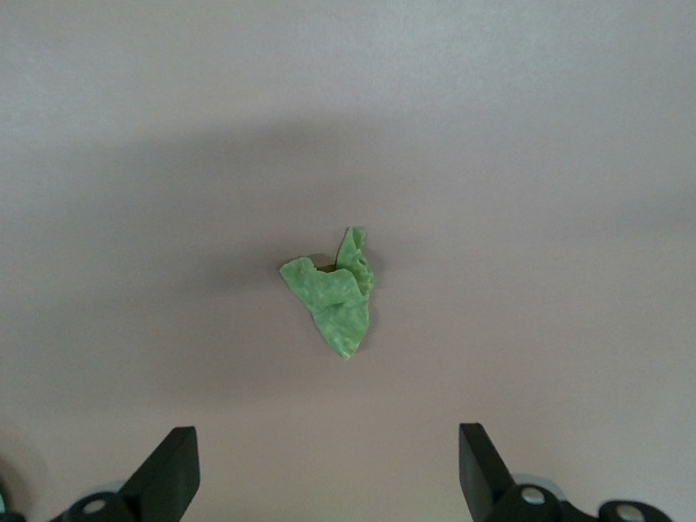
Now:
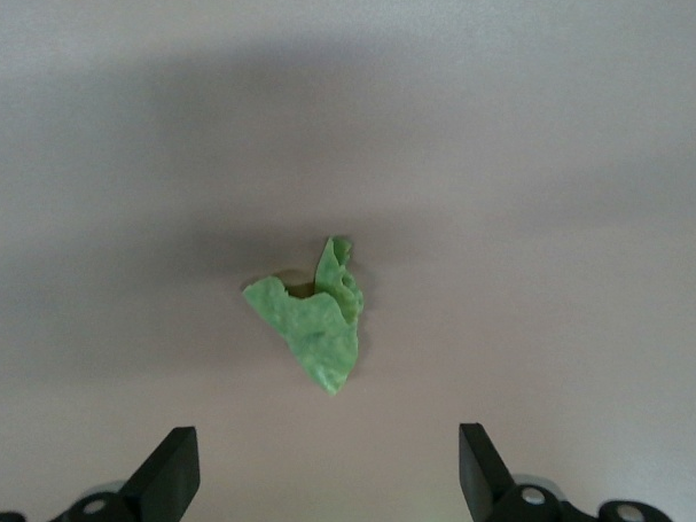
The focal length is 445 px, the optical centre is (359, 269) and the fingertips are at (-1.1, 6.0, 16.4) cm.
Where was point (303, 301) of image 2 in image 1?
[328, 274]
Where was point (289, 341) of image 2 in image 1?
[314, 311]
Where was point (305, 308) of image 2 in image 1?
[329, 280]
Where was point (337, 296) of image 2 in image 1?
[354, 272]
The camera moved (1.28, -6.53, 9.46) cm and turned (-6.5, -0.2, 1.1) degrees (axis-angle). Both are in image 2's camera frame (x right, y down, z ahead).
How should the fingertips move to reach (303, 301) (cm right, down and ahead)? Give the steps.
Match in image 1: (328, 274)
Lens distortion: small
With the camera's turn undone = (328, 274) rotated by (6.5, 0.2, -1.1) degrees = (329, 224)
Disparity in y = 224 - 301 = -77 px
Pixels from centre = 224 - 269 = -45 px
Depth = (focal length * move down - pixels from centre * move ahead) / disparity = (445 * (-6.53) - (-45) * 9.46) / (-77) = (-2905.85 - (-425.7)) / (-77) = -2480.15 / (-77) = 32.2 cm
Right of the camera = (x - centre x) * depth / focal length = (303 - 359) * 32.2 / 445 = -4.1 cm
Down from the camera = (y - centre y) * depth / focal length = (301 - 269) * 32.2 / 445 = 2.3 cm
Offset = (right, down, depth) - fingertips = (-4.1, 2.3, 32.2) - (-1.1, 6.0, 16.4) = (-3.0, -3.7, 15.8) cm
Between the fingers? no
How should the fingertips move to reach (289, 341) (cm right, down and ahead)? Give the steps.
Match in image 1: (314, 311)
Lens distortion: small
With the camera's turn undone = (314, 311) rotated by (6.5, 0.2, -1.1) degrees = (316, 261)
Disparity in y = 261 - 341 = -80 px
Pixels from centre = 261 - 269 = -8 px
Depth = (focal length * move down - pixels from centre * move ahead) / disparity = (445 * (-6.53) - (-8) * 9.46) / (-80) = (-2905.85 - (-75.68)) / (-80) = -2830.17 / (-80) = 35.4 cm
Right of the camera = (x - centre x) * depth / focal length = (289 - 359) * 35.4 / 445 = -5.6 cm
Down from the camera = (y - centre y) * depth / focal length = (341 - 269) * 35.4 / 445 = 5.7 cm
Offset = (right, down, depth) - fingertips = (-5.6, 5.7, 35.4) - (-1.1, 6.0, 16.4) = (-4.5, -0.3, 19.0) cm
Between the fingers? no
